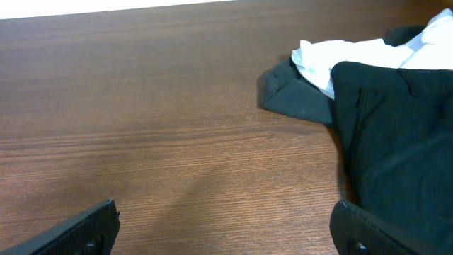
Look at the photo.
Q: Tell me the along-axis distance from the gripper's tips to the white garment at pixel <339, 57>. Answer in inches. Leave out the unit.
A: 11.0
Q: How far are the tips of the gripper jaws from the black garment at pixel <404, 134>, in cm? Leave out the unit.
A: 23.8
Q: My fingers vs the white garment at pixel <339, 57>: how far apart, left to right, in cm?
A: 16.9 to the right
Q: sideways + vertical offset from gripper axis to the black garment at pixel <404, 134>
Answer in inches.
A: 7.4 to the right and 1.4 down
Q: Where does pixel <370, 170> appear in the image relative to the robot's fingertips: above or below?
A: above
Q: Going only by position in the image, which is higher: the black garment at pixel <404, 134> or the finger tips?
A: the black garment at pixel <404, 134>
